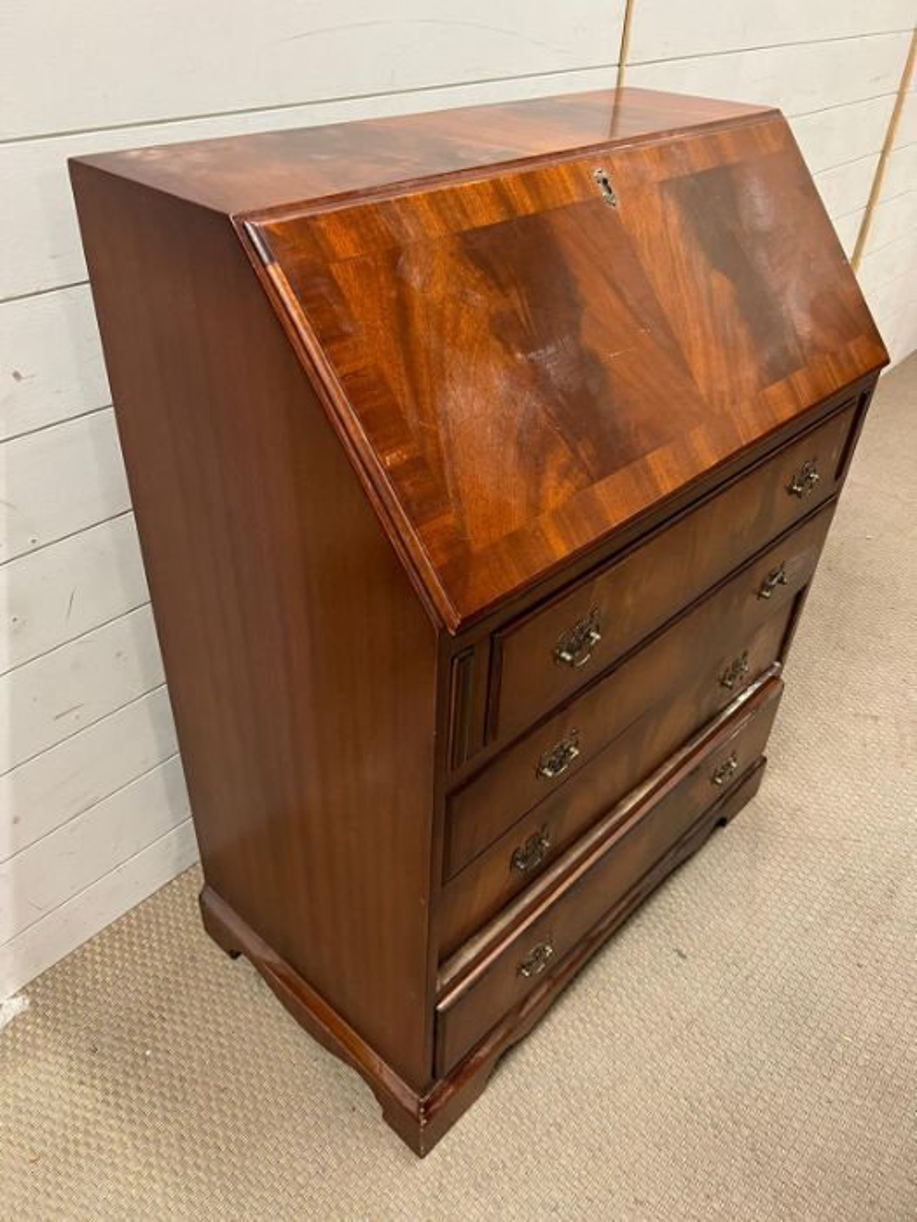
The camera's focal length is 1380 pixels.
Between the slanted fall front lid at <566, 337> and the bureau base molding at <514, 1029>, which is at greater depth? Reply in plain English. Between the slanted fall front lid at <566, 337> and the bureau base molding at <514, 1029>, the one lying at greater depth is the bureau base molding.
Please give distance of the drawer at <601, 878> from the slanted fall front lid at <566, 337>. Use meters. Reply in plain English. The actual distance between the drawer at <601, 878> and the slanted fall front lid at <566, 337> is close to 0.76 meters.
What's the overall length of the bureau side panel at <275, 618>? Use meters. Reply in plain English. Based on the photo, the length of the bureau side panel at <275, 618> is estimated at 0.95 meters.
